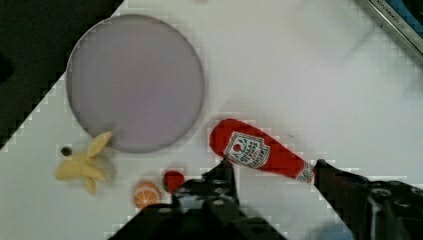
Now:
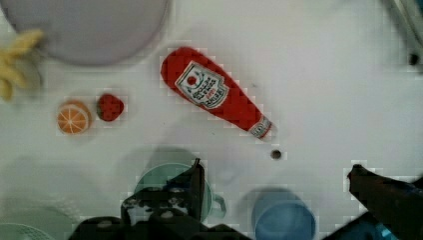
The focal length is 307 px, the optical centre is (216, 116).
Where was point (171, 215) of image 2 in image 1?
on the gripper
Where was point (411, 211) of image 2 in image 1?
on the gripper
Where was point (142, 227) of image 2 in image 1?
on the gripper
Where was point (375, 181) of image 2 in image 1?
on the gripper
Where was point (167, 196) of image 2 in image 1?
on the gripper
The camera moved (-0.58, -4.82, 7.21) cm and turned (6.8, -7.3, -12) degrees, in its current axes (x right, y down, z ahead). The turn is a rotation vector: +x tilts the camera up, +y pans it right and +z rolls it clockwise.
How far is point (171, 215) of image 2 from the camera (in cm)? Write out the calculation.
Match in image 1: it moves with the camera, so can't triangulate
Depth by eye: about 10.0 cm
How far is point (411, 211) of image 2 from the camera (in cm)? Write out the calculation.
Match in image 1: it moves with the camera, so can't triangulate
Depth by eye: about 12.0 cm
